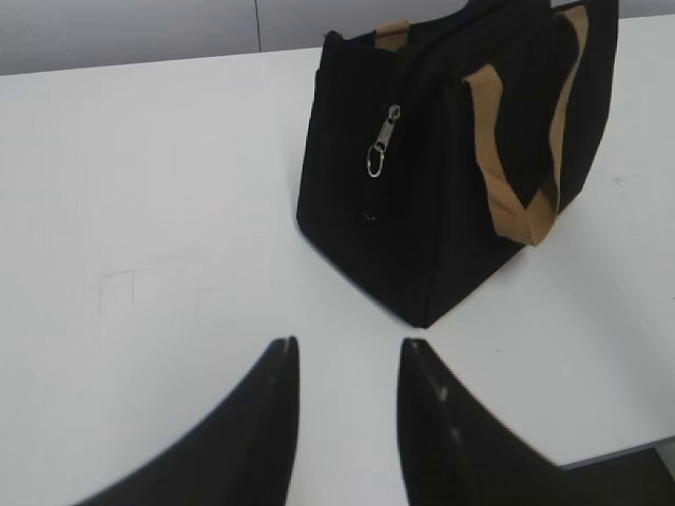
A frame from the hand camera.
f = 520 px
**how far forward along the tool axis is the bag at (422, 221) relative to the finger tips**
around 20.6 cm

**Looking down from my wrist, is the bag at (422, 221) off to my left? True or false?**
false

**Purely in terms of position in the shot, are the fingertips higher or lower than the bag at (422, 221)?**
lower

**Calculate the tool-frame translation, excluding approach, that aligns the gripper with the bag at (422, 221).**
4.8 cm right / 3.1 cm down

